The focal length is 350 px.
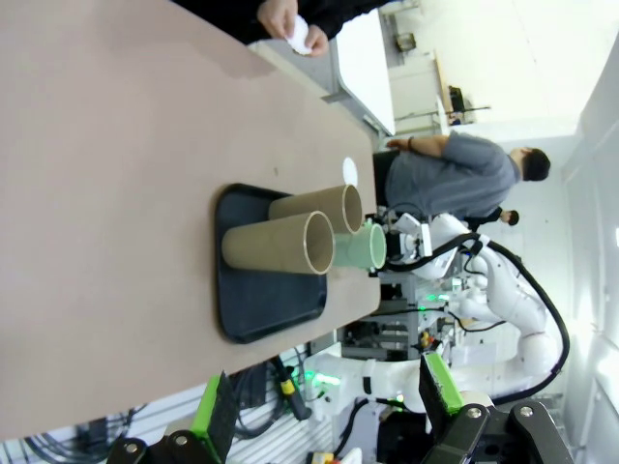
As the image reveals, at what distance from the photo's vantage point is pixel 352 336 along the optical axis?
297.1cm

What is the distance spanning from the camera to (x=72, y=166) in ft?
1.05

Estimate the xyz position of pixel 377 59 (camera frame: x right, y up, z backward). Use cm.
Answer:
(28.0, 72.5, -128.9)

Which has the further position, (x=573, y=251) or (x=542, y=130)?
(x=573, y=251)

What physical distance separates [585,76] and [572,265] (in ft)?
8.02

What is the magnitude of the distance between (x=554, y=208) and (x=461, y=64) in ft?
7.46

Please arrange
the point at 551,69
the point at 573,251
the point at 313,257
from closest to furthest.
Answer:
1. the point at 313,257
2. the point at 551,69
3. the point at 573,251

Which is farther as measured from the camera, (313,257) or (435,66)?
(435,66)

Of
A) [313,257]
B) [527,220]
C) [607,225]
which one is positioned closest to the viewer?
[313,257]

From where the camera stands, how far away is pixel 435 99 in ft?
12.93

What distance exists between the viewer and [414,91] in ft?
13.47

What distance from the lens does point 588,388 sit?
2.69m

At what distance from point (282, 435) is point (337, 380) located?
252mm

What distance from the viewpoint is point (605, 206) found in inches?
96.05

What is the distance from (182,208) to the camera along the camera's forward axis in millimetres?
466

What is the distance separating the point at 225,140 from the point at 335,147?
41.5 centimetres

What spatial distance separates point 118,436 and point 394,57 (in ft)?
16.22

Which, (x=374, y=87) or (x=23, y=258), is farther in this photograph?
(x=374, y=87)

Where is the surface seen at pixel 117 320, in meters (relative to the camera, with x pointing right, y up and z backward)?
(-0.228, -0.099, -0.369)

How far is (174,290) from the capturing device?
1.474ft

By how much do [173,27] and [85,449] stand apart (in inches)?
25.74

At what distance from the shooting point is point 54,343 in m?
0.29

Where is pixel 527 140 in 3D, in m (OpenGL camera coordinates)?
(2.332, 1.031, -3.144)
